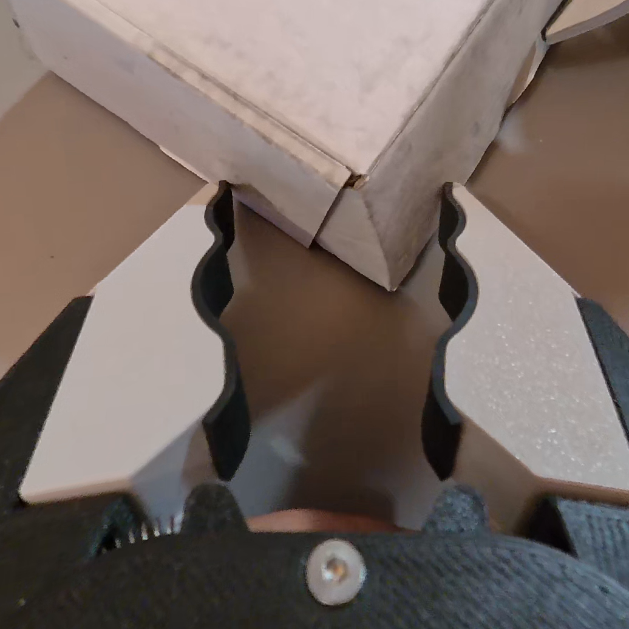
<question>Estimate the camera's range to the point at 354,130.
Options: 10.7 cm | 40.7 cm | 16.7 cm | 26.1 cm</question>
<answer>10.7 cm</answer>
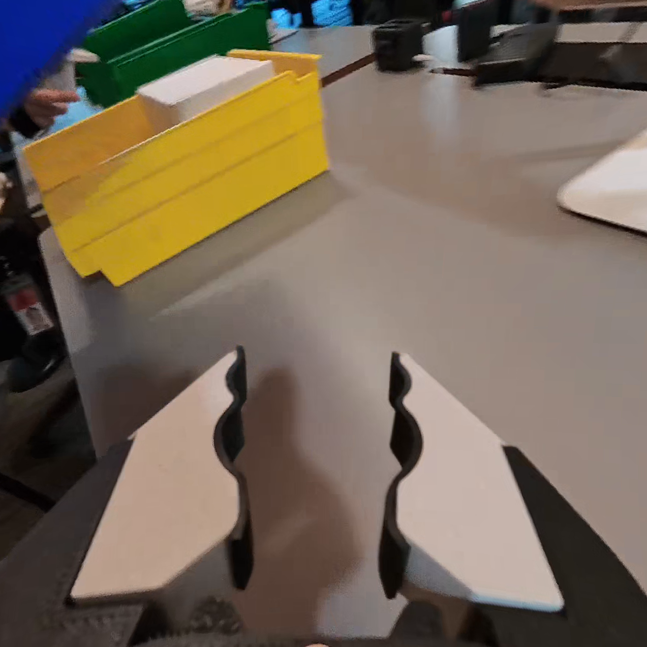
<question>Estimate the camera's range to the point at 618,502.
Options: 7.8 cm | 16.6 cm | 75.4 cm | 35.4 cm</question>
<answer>16.6 cm</answer>
